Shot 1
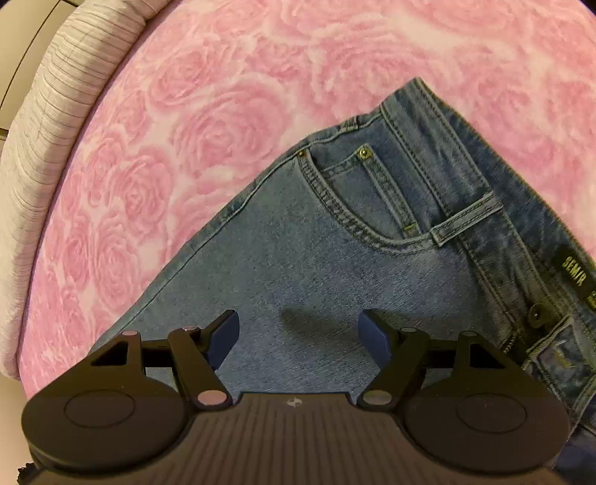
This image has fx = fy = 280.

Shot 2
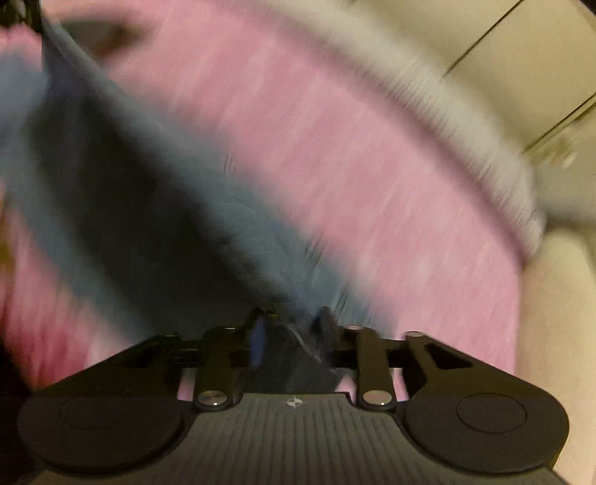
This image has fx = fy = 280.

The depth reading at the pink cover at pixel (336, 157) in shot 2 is 49.0 cm.
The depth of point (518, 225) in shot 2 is 65.8 cm.
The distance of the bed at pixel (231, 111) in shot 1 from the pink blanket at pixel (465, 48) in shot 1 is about 21.8 cm.
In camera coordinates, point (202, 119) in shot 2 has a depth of 39.1 cm.
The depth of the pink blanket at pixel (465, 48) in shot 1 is 14.6 cm.
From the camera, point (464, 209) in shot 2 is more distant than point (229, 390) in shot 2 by 59.1 cm.
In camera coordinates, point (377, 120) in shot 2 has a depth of 63.1 cm.
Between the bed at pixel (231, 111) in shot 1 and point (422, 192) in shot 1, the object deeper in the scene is the bed at pixel (231, 111) in shot 1.
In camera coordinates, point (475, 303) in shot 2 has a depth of 50.1 cm.
